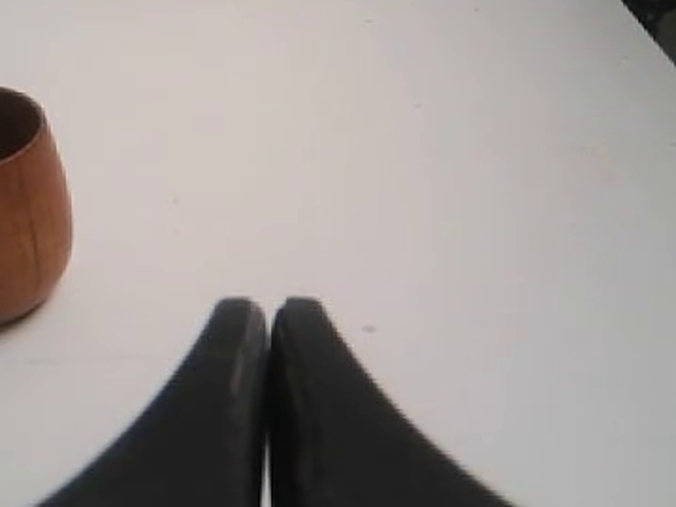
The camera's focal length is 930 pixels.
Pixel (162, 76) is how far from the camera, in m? 0.538
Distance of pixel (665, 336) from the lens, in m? 0.400
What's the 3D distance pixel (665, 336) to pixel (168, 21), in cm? 36.4
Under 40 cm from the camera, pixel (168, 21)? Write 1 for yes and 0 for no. 0
